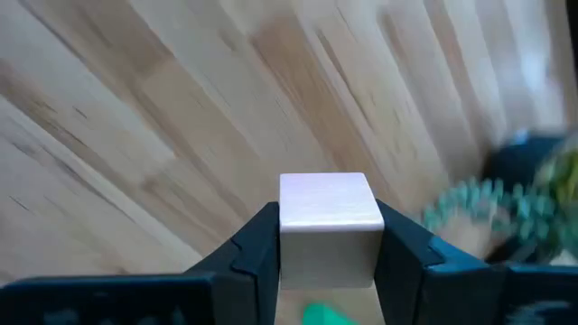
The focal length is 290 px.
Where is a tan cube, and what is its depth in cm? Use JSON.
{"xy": [330, 216], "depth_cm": 8.5}
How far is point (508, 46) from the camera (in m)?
0.276
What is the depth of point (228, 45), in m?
0.196
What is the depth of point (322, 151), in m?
0.245
